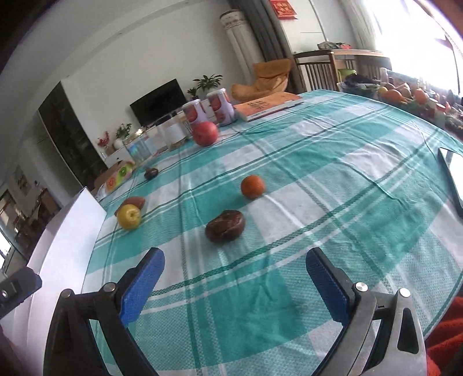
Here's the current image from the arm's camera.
Prompt: Width of the small orange please.
Response: 3.3 cm

Prompt: Hey, how wide's the dark brown wrinkly fruit?
[A] 9.1 cm [B] 17.5 cm [C] 4.7 cm
Response: C

